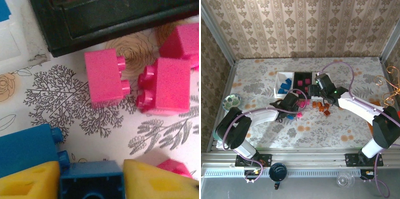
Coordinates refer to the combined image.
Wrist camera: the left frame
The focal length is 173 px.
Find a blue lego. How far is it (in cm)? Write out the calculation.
Pixel: (93, 189)
Opposite edges: (60, 186), (123, 186)
Apparent size = 123 − 60 = 63 px
Physical size ≈ 3.1 cm
Distance from the camera = focal length × physical size / apparent size = 173 × 3.1 / 63 = 8.5 cm
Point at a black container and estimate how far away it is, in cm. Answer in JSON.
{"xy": [91, 35], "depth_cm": 10.4}
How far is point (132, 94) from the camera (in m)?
0.131
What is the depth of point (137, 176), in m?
0.071
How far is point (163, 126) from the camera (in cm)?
12.7
